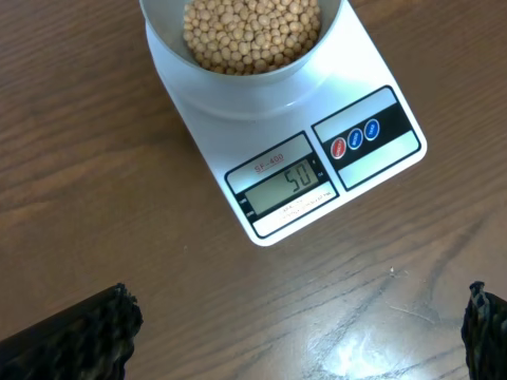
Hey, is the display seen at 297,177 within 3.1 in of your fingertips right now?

Nope

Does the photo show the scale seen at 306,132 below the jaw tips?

Nope

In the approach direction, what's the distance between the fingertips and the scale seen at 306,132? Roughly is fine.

7 in

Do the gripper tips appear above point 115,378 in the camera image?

Yep

